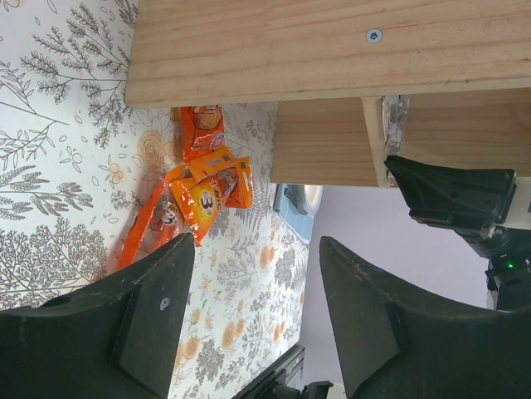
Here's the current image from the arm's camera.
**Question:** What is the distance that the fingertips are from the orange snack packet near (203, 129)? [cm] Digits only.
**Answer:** 24.2

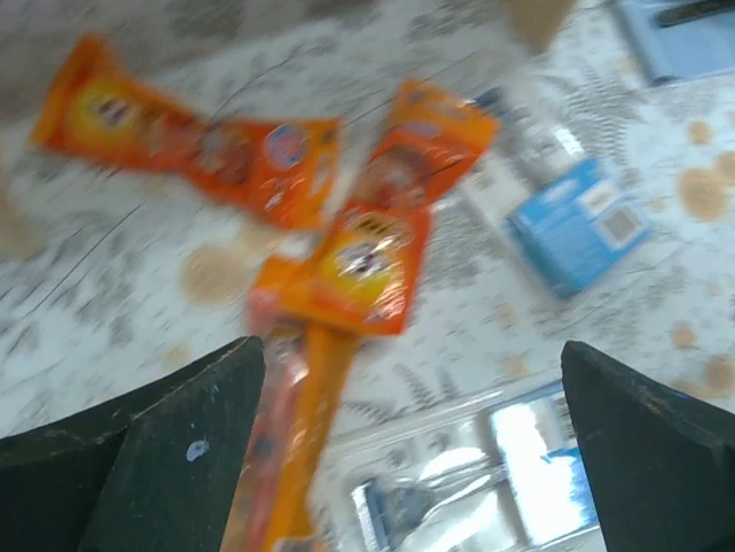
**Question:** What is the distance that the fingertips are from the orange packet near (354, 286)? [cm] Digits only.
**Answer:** 15.7

